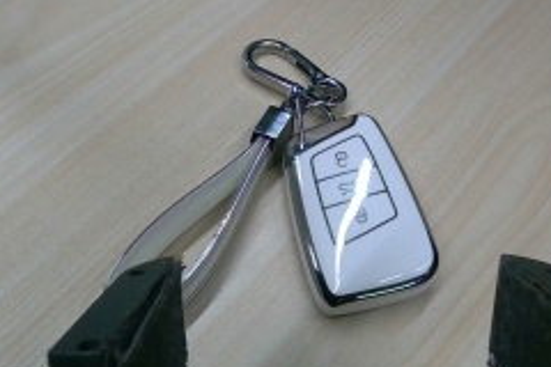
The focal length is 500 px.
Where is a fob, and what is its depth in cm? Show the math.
Location: (366, 246)
Edges: (297, 233), (413, 194)
Size in the image = √((413 - 297)² + (233 - 194)²) = 122 px
Real size ≈ 3.9 cm
Distance from the camera = focal length · real size / size in the image = 500 · 3.9 / 122 = 16.0 cm
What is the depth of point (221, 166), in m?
0.180
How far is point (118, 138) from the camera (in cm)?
18.2
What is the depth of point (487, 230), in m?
0.175
